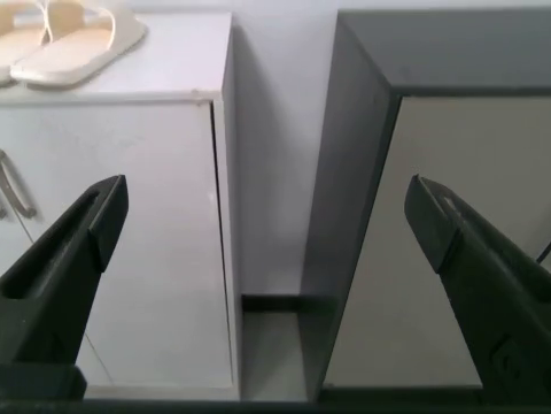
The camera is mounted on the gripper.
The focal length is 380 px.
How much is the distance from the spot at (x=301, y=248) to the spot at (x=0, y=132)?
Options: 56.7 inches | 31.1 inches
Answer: 31.1 inches
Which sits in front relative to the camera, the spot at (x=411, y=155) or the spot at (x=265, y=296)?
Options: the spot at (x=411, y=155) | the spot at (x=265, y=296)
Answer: the spot at (x=411, y=155)
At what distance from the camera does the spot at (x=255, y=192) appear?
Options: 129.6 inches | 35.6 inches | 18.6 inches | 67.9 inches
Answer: 35.6 inches
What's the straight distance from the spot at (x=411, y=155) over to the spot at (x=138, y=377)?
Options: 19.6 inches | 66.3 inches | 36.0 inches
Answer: 36.0 inches
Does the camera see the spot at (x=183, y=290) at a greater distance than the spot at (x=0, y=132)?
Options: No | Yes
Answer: Yes
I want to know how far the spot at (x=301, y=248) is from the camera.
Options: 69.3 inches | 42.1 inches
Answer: 42.1 inches
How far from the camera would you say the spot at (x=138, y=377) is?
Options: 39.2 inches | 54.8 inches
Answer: 39.2 inches
